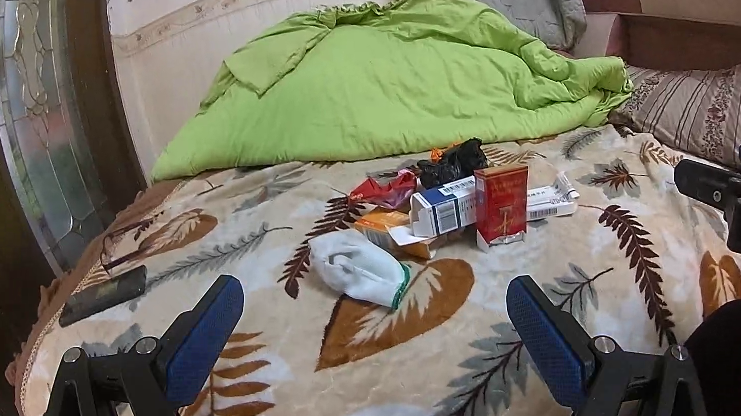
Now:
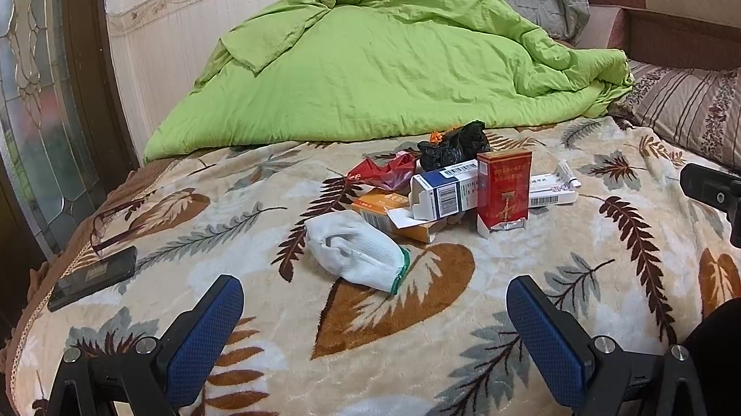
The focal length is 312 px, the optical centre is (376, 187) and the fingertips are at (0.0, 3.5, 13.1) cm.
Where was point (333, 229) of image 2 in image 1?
[336, 248]
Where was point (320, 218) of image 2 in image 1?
[324, 237]
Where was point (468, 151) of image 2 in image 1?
[466, 168]
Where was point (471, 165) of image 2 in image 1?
[470, 182]
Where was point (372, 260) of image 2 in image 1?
[373, 276]
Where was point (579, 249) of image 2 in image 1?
[577, 260]
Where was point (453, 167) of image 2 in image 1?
[452, 184]
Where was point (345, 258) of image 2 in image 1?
[348, 275]
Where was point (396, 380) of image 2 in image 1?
[397, 389]
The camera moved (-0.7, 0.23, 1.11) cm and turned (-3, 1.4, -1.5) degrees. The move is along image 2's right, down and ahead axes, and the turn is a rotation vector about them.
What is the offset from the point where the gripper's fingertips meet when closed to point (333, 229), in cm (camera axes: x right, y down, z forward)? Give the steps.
In image 1: (336, 248)
Lens distortion: small
Without the rotation = (336, 248) rotated by (3, -1.4, 1.5) degrees = (327, 230)
Shift in x = 327 − 333 = -6 px, too small to triangulate
Depth ≈ 26.3 cm
Right of the camera = (x − centre x) × depth / focal length = (333 − 376) × 26.3 / 312 = -3.6 cm
Down from the camera = (y − centre y) × depth / focal length = (229 − 187) × 26.3 / 312 = 3.5 cm
Offset = (right, down, depth) − fingertips = (-3.6, 3.5, 26.3) − (0.0, 3.5, 13.1) = (-3.6, 0.0, 13.2) cm
Between the fingers? no
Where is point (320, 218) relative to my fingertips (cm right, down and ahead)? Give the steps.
In image 1: (324, 237)
Lens distortion: small
Without the rotation = (324, 237) rotated by (3, -1.4, 1.5) degrees = (315, 219)
Shift in x = 315 − 320 = -5 px, too small to triangulate
Depth ≈ 27.3 cm
Right of the camera = (x − centre x) × depth / focal length = (320 − 376) × 27.3 / 312 = -4.9 cm
Down from the camera = (y − centre y) × depth / focal length = (218 − 187) × 27.3 / 312 = 2.7 cm
Offset = (right, down, depth) − fingertips = (-4.9, 2.7, 27.3) − (0.0, 3.5, 13.1) = (-4.9, -0.8, 14.2) cm
Between the fingers? no
